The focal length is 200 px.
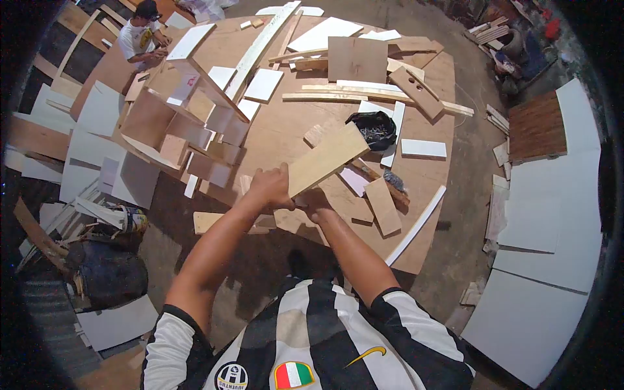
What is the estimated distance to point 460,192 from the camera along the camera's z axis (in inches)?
48.72

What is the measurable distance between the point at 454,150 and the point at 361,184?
1.109m

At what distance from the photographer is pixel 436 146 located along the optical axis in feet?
2.347

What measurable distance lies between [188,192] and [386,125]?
0.918 m

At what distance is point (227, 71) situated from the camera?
0.587 meters

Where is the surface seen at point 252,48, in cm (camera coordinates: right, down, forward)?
(-32.3, -78.8, 88.9)

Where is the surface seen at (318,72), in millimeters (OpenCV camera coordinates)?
(39, -545, 830)

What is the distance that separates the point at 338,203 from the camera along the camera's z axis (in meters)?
0.761

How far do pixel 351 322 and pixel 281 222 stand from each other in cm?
49.8

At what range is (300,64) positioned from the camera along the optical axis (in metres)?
0.802

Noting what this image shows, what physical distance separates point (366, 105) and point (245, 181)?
58.3cm

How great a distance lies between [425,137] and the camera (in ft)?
2.368

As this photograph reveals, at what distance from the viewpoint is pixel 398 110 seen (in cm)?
75.1

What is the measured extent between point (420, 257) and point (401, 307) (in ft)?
1.761

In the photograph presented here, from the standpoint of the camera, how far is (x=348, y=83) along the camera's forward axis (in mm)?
799

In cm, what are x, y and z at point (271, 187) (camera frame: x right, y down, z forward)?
(-9.1, -0.2, 47.4)

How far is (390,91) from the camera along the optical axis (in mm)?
764
